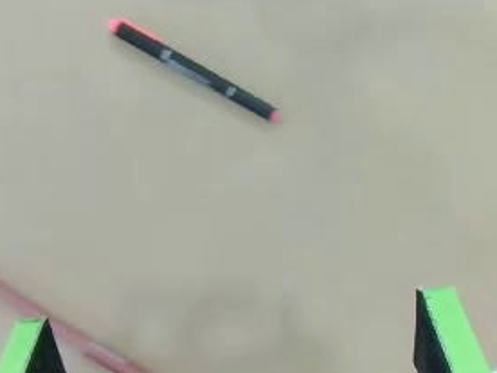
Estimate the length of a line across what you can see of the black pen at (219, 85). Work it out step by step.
Real size ≈ 13.9 cm
Endpoints: (111, 22), (280, 121)
Apparent size = sqrt((280 - 111)^2 + (121 - 22)^2) = 196 px
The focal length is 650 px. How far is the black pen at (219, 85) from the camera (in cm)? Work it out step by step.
Distance = focal length * real size / apparent size = 650 * 13.9 / 196 = 46.1 cm
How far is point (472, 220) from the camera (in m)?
0.42
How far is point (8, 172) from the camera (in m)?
0.44
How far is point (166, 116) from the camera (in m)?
0.45
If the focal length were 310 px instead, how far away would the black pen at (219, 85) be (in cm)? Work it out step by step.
Distance = focal length * real size / apparent size = 310 * 13.9 / 196 = 22.0 cm
